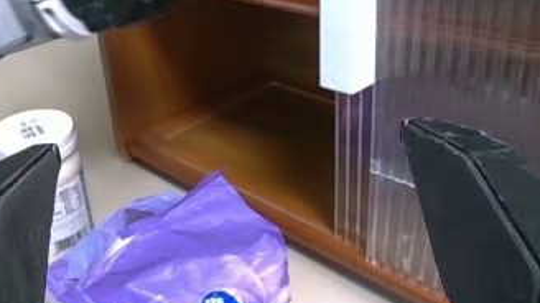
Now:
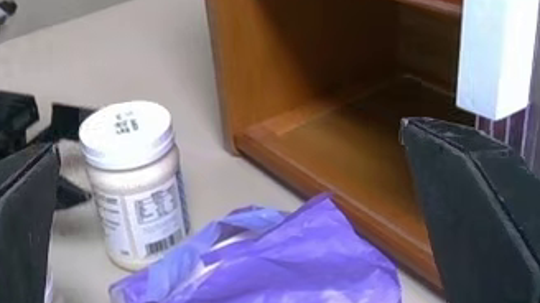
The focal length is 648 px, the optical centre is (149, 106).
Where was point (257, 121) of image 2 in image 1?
[147, 128]
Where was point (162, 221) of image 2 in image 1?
[69, 218]
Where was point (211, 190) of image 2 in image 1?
[109, 192]
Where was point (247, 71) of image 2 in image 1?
[135, 82]
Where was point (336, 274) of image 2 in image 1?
[232, 239]
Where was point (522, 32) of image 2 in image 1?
[365, 23]
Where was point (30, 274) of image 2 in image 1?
on the gripper
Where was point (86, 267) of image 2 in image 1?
out of view
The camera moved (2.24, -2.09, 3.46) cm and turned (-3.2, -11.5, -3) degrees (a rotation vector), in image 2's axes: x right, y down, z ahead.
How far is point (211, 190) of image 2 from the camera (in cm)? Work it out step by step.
Match in image 1: (109, 192)
Lens distortion: small
Corrected for the turn = (109, 192) rotated by (3.2, 11.5, 3) degrees = (236, 157)
Parallax in y = 157 - 190 = -33 px
Pixels from centre = 157 - 106 = 51 px
Depth = (focal length × move down - pixels from centre × move ahead) / parallax = (648 × (-2.09) - 51 × 3.46) / (-33) = (-1354.32 - 176.46) / (-33) = -1530.78 / (-33) = 46.4 cm
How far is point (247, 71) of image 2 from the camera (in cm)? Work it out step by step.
Match in image 1: (135, 82)
Lens distortion: small
Corrected for the turn = (135, 82) rotated by (3.2, 11.5, 3) degrees = (269, 48)
Parallax in y = 48 - 71 = -23 px
Pixels from centre = 48 - 106 = -58 px
Depth = (focal length × move down - pixels from centre × move ahead) / parallax = (648 × (-2.09) - (-58) × 3.46) / (-23) = (-1354.32 - (-200.68)) / (-23) = -1153.64 / (-23) = 50.2 cm
